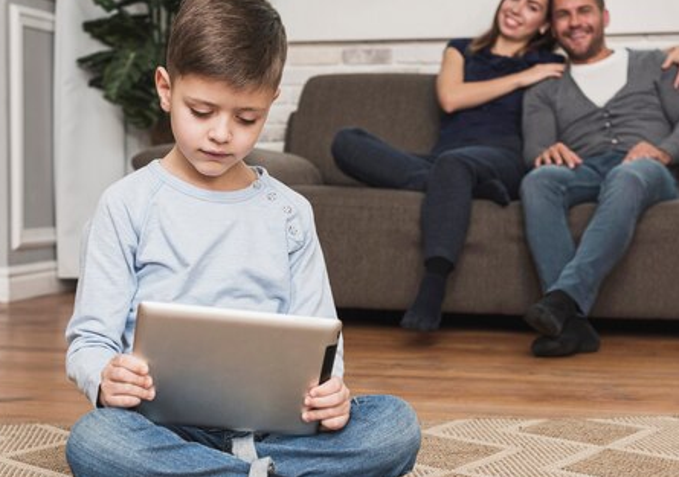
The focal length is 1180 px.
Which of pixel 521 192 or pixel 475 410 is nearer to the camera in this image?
pixel 475 410

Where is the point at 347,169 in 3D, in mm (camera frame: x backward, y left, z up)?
(-3161, -21, 184)

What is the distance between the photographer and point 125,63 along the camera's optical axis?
12.3ft

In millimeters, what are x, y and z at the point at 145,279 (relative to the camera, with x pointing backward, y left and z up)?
(-1321, 216, -46)

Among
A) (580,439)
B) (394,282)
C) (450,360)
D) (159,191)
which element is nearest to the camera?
(159,191)

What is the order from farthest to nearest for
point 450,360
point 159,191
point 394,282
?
point 394,282, point 450,360, point 159,191

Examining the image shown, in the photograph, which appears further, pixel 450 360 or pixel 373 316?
pixel 373 316

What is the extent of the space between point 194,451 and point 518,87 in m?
2.25

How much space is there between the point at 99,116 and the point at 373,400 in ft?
9.16

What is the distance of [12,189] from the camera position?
3.73 metres

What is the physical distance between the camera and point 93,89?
394 cm

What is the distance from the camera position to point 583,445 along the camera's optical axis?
1.69 m

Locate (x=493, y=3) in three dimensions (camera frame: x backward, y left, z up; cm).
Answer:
(-374, -49, 75)

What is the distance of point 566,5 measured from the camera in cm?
318

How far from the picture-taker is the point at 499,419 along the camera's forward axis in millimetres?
1882

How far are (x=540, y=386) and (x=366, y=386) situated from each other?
33cm

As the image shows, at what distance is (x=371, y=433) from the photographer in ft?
4.30

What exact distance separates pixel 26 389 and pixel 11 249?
5.36 ft

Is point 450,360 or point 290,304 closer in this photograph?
point 290,304

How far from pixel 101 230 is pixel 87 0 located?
2.77m

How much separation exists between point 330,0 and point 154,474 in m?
2.87

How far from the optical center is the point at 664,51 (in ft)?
11.3

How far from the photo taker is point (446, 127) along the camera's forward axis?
3391mm
